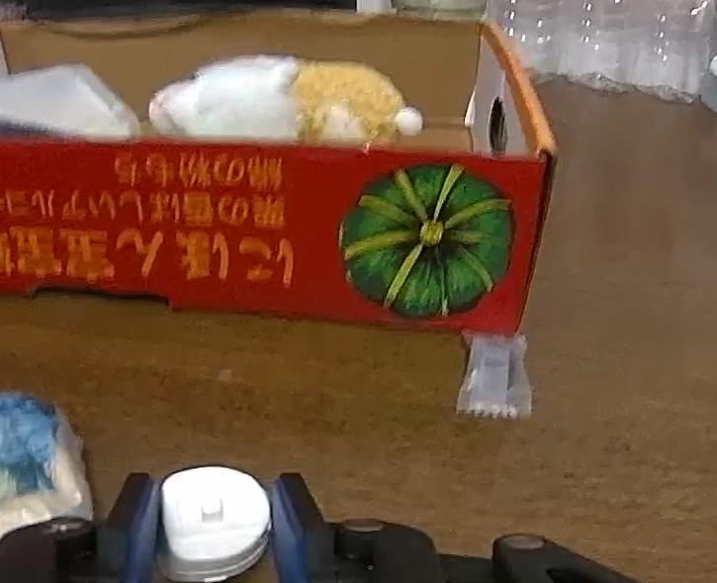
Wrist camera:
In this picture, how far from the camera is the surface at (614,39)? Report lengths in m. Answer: I'd estimate 0.563 m.
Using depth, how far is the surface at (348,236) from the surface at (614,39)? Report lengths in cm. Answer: Straight line: 42.6 cm.
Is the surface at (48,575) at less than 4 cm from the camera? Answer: No.
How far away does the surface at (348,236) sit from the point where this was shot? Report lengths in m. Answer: Roughly 0.252 m.
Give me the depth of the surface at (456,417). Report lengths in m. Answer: Roughly 0.234 m from the viewpoint.
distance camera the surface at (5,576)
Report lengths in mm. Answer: The depth is 72 mm.
